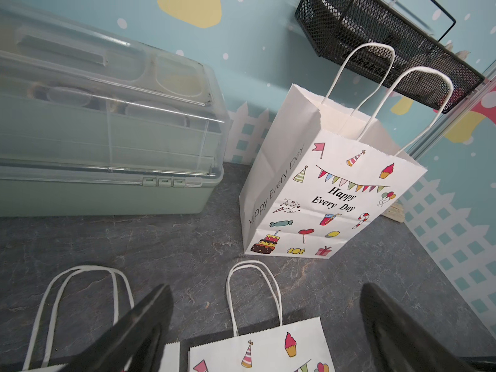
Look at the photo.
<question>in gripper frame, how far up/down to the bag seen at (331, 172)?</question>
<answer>Down by 36 mm.</answer>
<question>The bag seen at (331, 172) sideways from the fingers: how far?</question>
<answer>Right by 98 mm.</answer>
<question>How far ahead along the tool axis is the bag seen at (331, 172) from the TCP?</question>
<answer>Around 207 mm.</answer>
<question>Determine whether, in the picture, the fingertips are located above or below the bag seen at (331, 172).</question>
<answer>Below.</answer>
